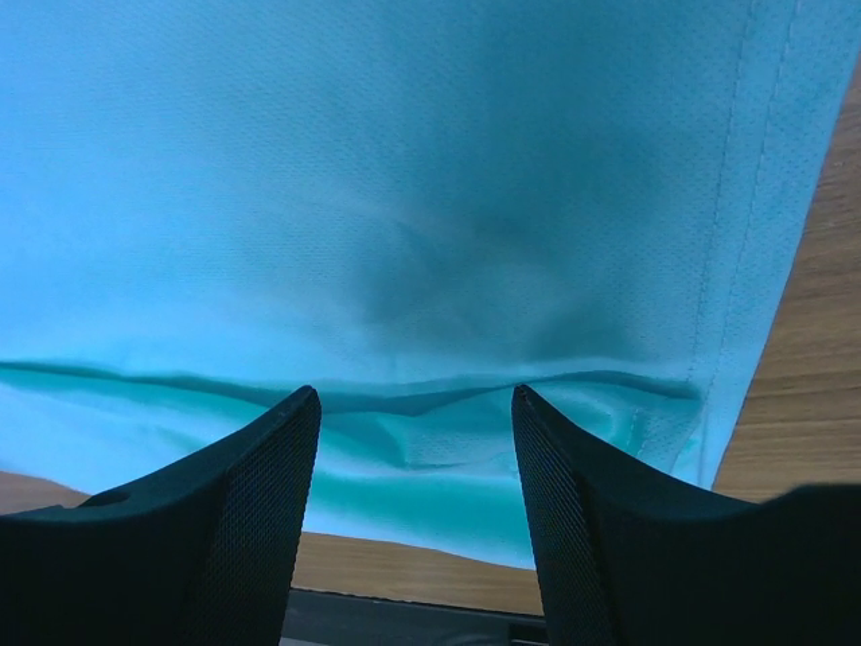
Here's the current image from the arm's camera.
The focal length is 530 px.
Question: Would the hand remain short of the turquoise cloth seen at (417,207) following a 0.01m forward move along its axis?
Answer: Yes

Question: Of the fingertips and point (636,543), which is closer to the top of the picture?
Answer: The fingertips

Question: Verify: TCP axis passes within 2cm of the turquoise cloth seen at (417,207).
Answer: No

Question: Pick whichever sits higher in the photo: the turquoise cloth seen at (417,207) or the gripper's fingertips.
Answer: The turquoise cloth seen at (417,207)

